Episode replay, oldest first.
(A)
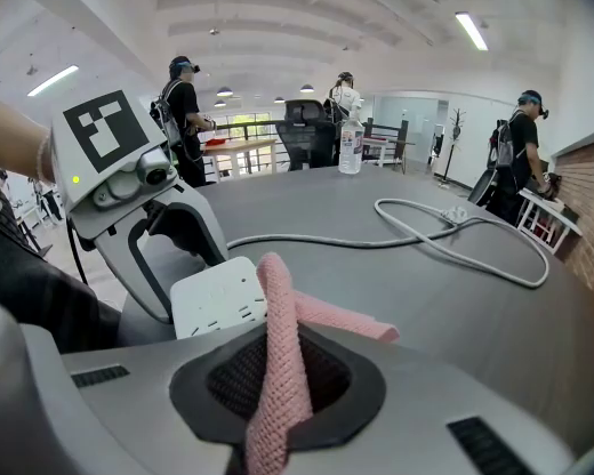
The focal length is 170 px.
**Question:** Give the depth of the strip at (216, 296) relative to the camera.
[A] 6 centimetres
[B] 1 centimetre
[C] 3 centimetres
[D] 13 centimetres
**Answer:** D

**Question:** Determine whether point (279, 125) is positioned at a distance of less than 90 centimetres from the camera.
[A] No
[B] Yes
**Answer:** A

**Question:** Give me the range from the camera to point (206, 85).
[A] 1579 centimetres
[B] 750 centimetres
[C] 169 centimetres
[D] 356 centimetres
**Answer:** D

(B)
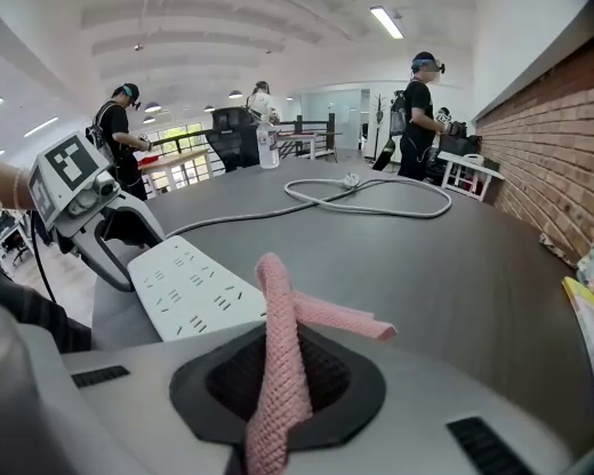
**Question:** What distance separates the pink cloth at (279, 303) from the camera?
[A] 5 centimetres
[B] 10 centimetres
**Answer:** B

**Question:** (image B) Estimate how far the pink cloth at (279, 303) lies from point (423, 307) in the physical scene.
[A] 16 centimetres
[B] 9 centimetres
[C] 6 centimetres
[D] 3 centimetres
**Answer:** A

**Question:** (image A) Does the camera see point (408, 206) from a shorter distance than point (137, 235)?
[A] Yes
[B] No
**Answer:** B

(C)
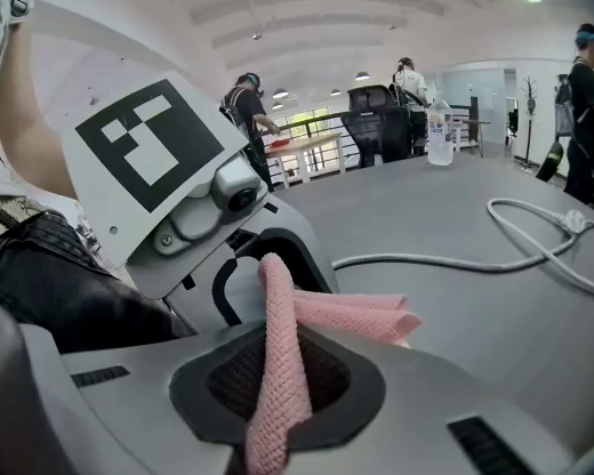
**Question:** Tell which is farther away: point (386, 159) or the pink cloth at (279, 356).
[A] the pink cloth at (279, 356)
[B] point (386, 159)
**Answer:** B

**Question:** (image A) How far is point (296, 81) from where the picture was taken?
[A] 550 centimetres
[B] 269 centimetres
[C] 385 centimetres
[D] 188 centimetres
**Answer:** C

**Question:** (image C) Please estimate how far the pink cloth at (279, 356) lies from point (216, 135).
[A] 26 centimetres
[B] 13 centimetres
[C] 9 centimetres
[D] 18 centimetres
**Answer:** B

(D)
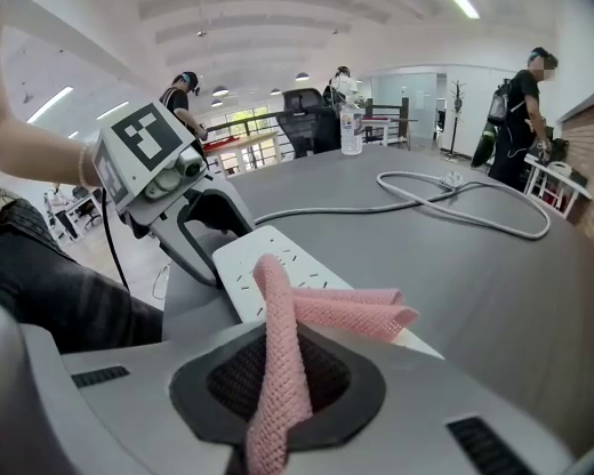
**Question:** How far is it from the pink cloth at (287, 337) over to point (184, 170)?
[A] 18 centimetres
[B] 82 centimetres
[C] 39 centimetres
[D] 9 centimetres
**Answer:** A

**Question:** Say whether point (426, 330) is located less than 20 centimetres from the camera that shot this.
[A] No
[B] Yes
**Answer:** B

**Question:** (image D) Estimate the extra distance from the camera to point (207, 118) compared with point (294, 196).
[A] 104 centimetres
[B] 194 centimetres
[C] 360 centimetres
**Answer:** C

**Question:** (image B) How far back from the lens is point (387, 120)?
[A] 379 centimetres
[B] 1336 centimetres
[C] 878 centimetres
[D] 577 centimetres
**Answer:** A

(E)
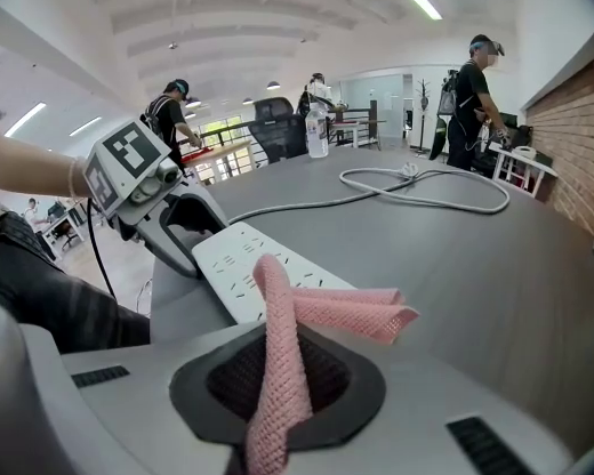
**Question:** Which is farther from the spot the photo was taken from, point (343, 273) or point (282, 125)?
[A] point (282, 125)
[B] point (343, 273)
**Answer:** A

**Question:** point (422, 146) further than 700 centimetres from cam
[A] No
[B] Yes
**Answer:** A

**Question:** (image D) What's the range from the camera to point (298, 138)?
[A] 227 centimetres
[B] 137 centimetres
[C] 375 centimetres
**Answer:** B

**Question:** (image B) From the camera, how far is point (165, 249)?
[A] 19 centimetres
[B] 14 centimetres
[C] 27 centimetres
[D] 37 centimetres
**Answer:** A

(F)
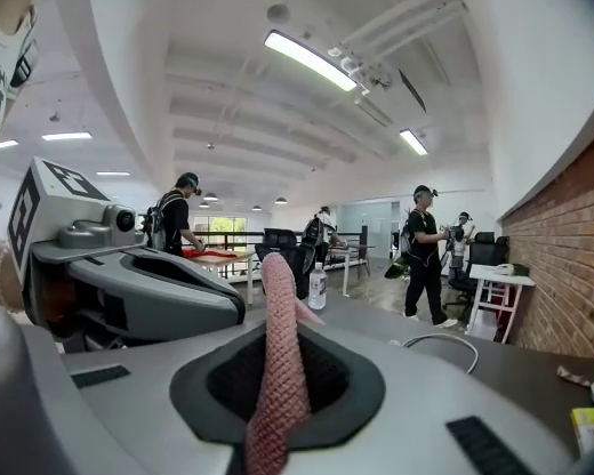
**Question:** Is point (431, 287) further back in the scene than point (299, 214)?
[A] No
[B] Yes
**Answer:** A

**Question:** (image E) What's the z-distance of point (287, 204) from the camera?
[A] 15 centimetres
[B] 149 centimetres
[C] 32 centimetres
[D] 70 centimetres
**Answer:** C

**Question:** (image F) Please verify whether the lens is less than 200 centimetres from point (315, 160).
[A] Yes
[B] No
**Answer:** B

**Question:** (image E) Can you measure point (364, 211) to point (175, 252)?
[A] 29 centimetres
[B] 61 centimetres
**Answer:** A

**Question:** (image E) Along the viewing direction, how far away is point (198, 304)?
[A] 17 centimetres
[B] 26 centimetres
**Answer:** A

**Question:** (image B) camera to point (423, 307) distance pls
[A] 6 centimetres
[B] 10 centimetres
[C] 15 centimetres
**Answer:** C

